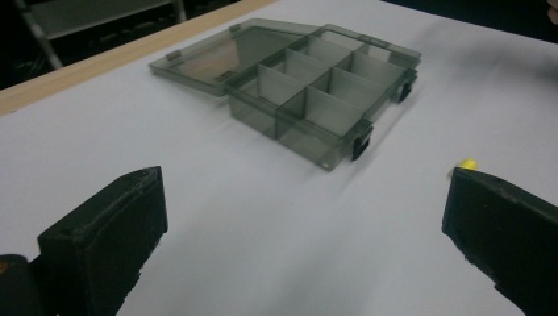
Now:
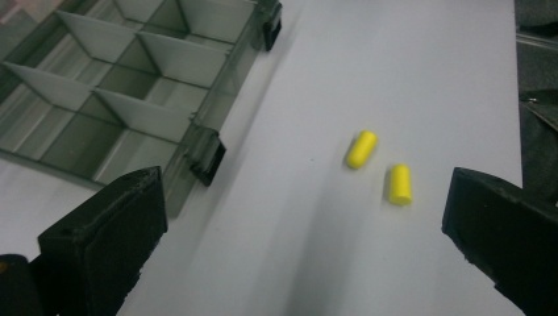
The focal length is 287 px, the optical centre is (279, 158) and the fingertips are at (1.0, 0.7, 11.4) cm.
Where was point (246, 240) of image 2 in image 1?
[375, 198]
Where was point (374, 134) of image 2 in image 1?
[475, 162]
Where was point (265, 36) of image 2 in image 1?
[402, 91]
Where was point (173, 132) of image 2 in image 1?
[336, 126]
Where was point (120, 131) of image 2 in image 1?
[298, 119]
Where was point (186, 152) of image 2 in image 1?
[357, 128]
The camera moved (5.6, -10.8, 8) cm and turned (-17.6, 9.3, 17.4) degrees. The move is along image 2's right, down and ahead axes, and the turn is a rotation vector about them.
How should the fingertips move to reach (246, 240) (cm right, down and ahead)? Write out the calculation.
Match in image 1: (375, 198)
Lens distortion: small
Without the rotation = (375, 198) rotated by (17.6, -9.3, -17.4) degrees = (321, 87)
Shift in y = 87 - 240 = -153 px
Pixels from centre = 87 - 158 = -71 px
Depth = (focal length · move down - pixels from centre · move ahead) / shift = (287 · (-10.8) - (-71) · 8) / (-153) = (-3099.6 - (-568)) / (-153) = -2531.6 / (-153) = 16.5 cm
Right of the camera = (x - centre x) · depth / focal length = (246 - 279) · 16.5 / 287 = -1.9 cm
Down from the camera = (y - centre y) · depth / focal length = (240 - 158) · 16.5 / 287 = 4.7 cm
From the fingertips = (right, down, depth) - fingertips = (-1.9, 4.7, 16.5) - (1.0, 0.7, 11.4) = (-2.9, 4.0, 5.1) cm
Between the fingers? no
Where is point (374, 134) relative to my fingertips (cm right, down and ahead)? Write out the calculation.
Match in image 1: (475, 162)
Lens distortion: small
Without the rotation = (475, 162) rotated by (17.6, -9.3, -17.4) degrees = (404, 24)
Shift in y = 24 - 134 = -110 px
Pixels from centre = 24 - 158 = -134 px
Depth = (focal length · move down - pixels from centre · move ahead) / shift = (287 · (-10.8) - (-134) · 8) / (-110) = (-3099.6 - (-1072)) / (-110) = -2027.6 / (-110) = 18.4 cm
Right of the camera = (x - centre x) · depth / focal length = (374 - 279) · 18.4 / 287 = 6.1 cm
Down from the camera = (y - centre y) · depth / focal length = (134 - 158) · 18.4 / 287 = -1.5 cm
From the fingertips = (right, down, depth) - fingertips = (6.1, -1.5, 18.4) - (1.0, 0.7, 11.4) = (5.1, -2.2, 7.0) cm
Between the fingers? no
